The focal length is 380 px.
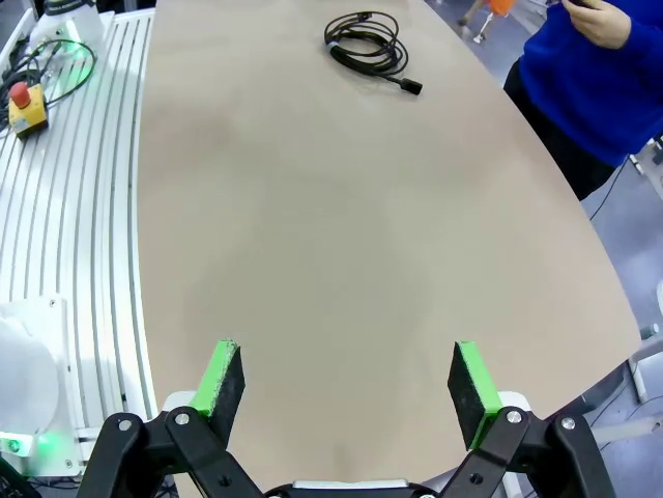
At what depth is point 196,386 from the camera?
0.950 ft

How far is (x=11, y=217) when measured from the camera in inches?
18.08

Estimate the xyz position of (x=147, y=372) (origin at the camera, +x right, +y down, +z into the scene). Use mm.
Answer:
(-235, 146, 419)

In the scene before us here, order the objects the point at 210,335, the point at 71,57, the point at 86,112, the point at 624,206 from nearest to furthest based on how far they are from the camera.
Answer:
the point at 210,335, the point at 86,112, the point at 71,57, the point at 624,206

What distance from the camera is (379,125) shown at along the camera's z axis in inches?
18.49

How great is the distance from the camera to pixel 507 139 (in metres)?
0.516

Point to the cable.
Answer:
[366,44]

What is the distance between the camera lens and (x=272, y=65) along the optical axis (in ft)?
1.613

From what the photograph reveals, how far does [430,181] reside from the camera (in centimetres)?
44.0

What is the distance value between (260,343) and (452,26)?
314.4 cm

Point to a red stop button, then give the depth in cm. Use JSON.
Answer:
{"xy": [26, 100], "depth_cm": 47.6}

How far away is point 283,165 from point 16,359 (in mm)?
404

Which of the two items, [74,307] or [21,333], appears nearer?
[21,333]

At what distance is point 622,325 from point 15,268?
89.1cm

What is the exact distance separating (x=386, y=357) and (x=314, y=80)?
0.383m

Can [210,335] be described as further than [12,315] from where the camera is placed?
No

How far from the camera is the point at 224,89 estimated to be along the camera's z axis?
1.486 ft

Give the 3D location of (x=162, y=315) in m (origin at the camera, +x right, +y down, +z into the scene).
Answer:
(-0.153, 0.053, 0.309)

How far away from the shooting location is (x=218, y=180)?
0.385m
